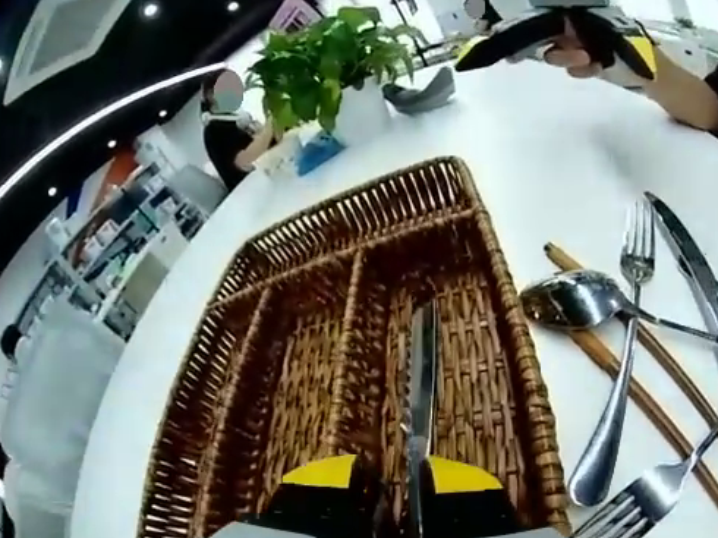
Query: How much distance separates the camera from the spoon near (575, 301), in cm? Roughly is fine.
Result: It's roughly 14 centimeters from the lens.
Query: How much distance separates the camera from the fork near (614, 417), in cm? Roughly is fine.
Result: It's roughly 9 centimeters from the lens.
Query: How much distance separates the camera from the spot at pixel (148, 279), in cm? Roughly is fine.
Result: It's roughly 235 centimeters from the lens.
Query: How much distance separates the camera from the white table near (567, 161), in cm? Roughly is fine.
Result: It's roughly 25 centimeters from the lens.
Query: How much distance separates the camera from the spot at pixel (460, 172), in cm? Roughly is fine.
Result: It's roughly 21 centimeters from the lens.
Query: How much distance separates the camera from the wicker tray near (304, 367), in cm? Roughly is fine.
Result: It's roughly 21 centimeters from the lens.
